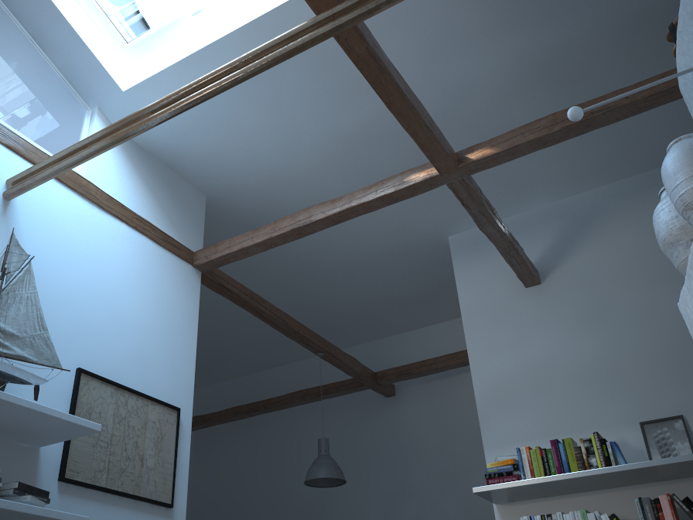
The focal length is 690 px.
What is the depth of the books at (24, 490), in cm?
321.8
